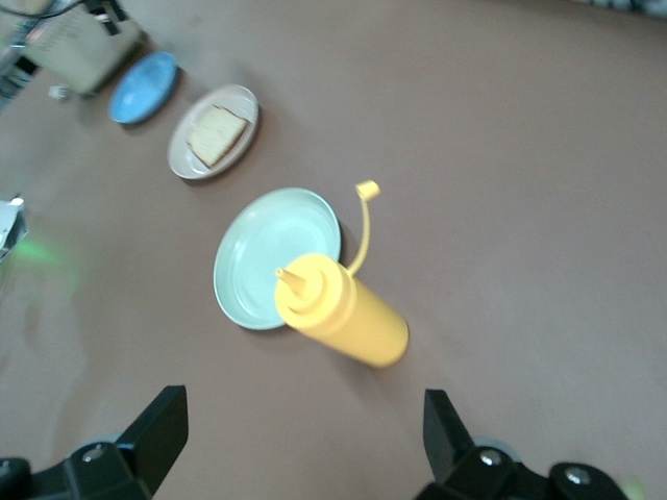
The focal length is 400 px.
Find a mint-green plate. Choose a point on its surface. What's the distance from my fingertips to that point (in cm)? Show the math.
Where the fingertips would meet: pixel (309, 398), depth: about 16.4 cm
Mint-green plate: pixel (288, 224), depth: about 56.2 cm
Ahead = object depth - fingertip depth = 56.2 - 16.4 = 39.8 cm
Right of the fingertips: about -5.6 cm
Down from the fingertips: about -9.8 cm
Distance = sqrt(ahead^2 + right^2 + down^2) = sqrt(39.8^2 + (-5.6)^2 + (-9.8)^2) = 41.4 cm
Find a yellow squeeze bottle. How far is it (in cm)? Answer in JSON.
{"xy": [323, 301], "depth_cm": 29.9}
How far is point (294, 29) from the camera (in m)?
0.77
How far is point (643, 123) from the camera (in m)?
0.41
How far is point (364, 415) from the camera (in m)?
0.42
